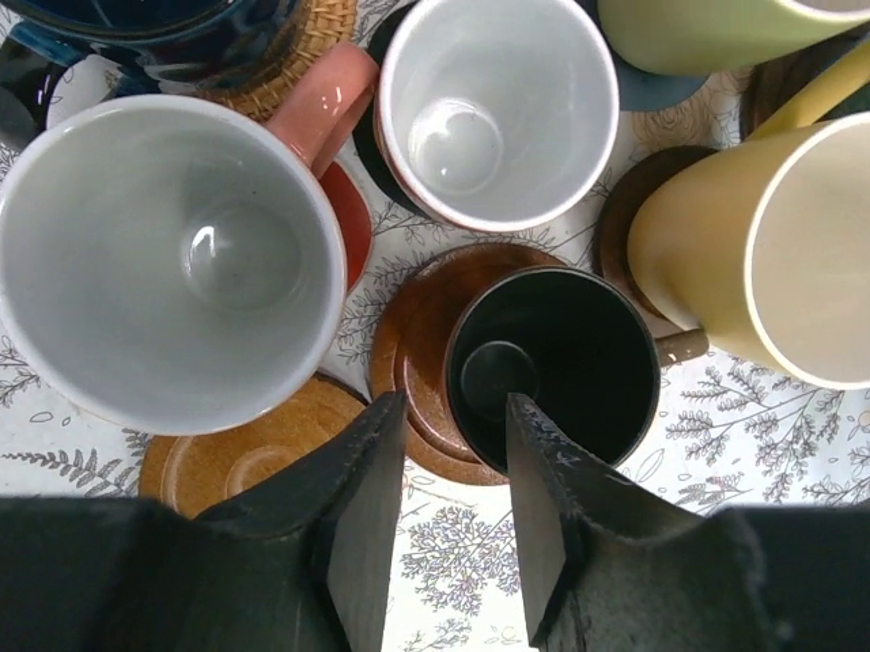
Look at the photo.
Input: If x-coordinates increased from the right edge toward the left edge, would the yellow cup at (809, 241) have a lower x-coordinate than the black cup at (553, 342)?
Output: yes
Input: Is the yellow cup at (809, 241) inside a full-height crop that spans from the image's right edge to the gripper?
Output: yes
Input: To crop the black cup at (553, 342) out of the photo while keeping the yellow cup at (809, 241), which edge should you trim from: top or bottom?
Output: bottom
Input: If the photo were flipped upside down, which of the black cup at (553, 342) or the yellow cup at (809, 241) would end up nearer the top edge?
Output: the black cup
